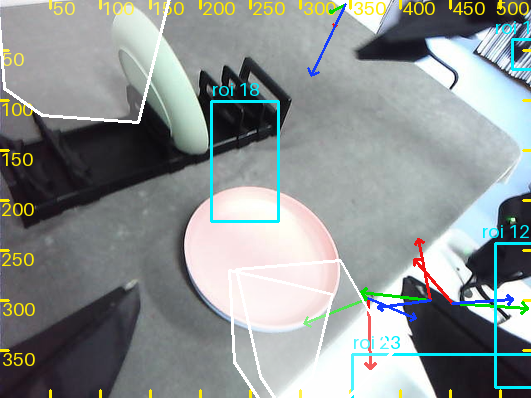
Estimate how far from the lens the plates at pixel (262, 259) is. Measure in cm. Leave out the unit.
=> 48.7
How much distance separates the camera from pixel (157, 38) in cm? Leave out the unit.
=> 39.3
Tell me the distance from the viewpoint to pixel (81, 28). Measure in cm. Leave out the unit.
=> 69.4
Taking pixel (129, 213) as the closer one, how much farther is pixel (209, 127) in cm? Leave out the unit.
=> 12.1
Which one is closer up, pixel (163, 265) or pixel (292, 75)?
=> pixel (163, 265)
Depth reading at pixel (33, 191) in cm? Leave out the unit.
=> 42.1
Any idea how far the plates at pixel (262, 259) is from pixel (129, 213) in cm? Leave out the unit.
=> 18.2
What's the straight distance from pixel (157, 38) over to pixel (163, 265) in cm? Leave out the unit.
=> 25.6
